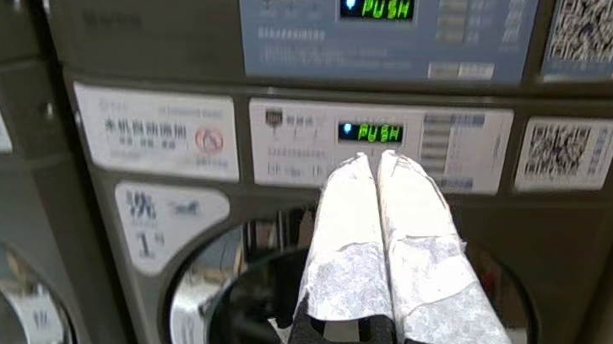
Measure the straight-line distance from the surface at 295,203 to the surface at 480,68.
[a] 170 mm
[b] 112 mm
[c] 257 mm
[c]
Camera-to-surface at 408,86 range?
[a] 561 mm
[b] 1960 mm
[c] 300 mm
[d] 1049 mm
[a]
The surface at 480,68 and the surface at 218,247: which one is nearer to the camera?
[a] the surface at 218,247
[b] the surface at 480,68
[b]
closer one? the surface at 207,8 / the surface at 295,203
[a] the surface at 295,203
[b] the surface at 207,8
[b]
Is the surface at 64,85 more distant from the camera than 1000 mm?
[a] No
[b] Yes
[a]
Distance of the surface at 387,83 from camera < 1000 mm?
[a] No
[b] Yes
[b]
